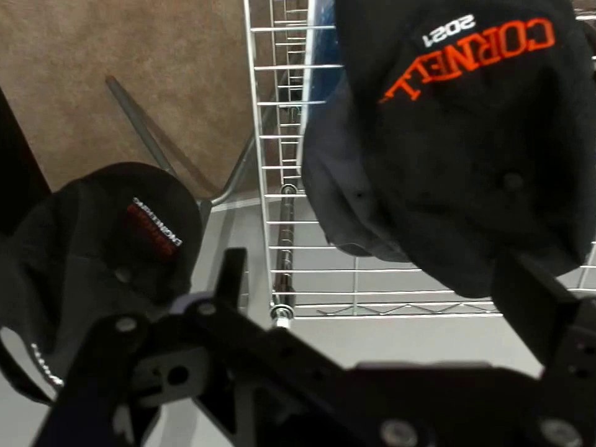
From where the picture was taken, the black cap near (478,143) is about 32.3 cm away.
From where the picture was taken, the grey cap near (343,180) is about 36.6 cm away.
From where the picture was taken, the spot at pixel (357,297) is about 51.0 cm away.
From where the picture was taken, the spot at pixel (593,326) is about 10.8 cm away.
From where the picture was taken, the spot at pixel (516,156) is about 32.0 cm away.
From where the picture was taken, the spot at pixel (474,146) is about 32.5 cm away.
